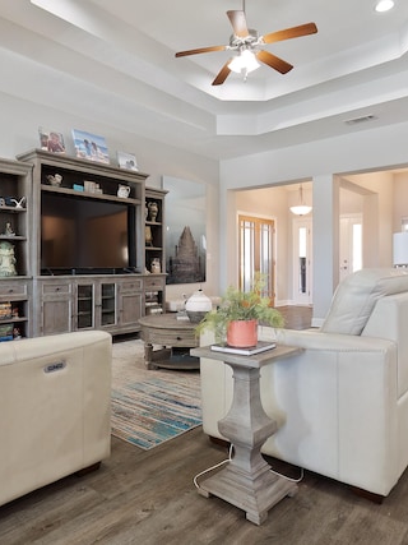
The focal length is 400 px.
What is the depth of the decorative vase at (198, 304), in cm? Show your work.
Opposite edges: (189, 319), (210, 298)
Real span ~ 27.5 cm
Span in pixels = sqrt((210 - 189)**2 + (319 - 298)**2) = 30 px
Depth = focal length * real span / span in pixels = 400 * 27.5 / 30 = 366.7 cm
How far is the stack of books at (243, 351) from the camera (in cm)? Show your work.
Opposite edges: (211, 350), (275, 347)
Real span ~ 26.8 cm
Span in pixels = sqrt((275 - 211)**2 + (350 - 347)**2) = 64 px
Depth = focal length * real span / span in pixels = 400 * 26.8 / 64 = 167.5 cm
